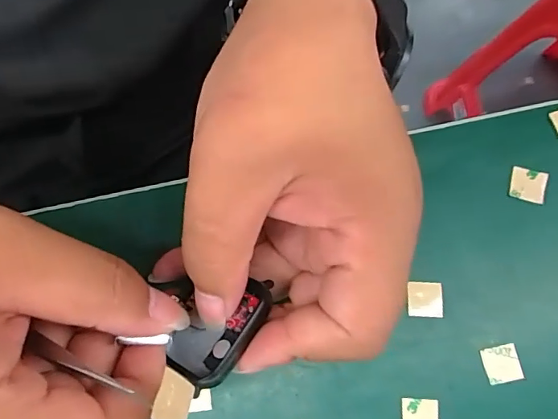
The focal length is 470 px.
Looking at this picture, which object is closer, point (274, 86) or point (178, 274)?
point (274, 86)

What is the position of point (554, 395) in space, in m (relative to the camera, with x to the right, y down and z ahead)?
(0.116, 0.081, 0.208)

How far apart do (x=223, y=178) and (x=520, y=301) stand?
0.153 m

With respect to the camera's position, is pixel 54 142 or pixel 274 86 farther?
pixel 54 142

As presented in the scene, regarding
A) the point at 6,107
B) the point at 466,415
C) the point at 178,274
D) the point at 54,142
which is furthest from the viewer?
the point at 54,142

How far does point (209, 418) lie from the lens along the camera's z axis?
18.8 cm

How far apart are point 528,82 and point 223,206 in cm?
117.0

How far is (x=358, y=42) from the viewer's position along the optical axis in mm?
166

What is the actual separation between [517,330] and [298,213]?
128mm

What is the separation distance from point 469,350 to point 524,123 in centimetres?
11.3

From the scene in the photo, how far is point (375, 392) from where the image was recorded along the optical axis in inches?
7.88

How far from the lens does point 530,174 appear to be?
237 mm

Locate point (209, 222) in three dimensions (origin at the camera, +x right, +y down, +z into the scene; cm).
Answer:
(-2.2, 0.4, 14.4)

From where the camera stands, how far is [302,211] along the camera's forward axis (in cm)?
15.0

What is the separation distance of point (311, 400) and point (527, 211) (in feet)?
0.438

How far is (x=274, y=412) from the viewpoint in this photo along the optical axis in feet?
0.630

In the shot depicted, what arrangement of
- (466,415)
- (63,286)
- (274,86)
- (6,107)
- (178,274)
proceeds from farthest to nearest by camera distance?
(6,107) → (466,415) → (178,274) → (274,86) → (63,286)

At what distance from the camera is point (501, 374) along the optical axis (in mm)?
207

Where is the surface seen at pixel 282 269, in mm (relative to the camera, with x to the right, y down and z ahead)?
(1, 24, 186)

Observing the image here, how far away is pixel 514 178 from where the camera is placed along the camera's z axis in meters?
0.236

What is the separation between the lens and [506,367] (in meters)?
0.208

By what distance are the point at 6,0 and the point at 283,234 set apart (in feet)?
0.520

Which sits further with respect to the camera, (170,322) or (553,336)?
(553,336)
